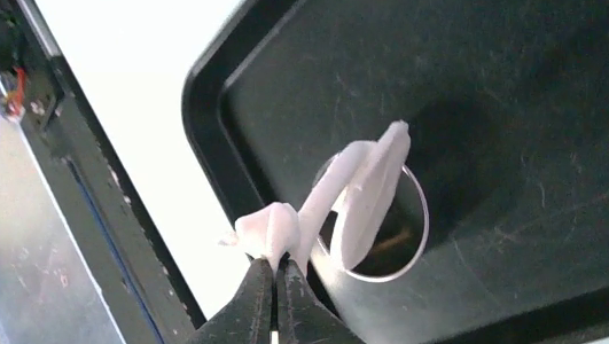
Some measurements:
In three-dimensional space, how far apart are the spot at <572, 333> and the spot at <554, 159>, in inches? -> 3.0 inches
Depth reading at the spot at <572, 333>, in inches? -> 8.5 inches
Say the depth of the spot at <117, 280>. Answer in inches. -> 19.1 inches
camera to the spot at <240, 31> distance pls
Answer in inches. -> 12.3 inches
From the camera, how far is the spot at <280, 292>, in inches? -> 4.5 inches
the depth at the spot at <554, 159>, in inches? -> 9.1 inches
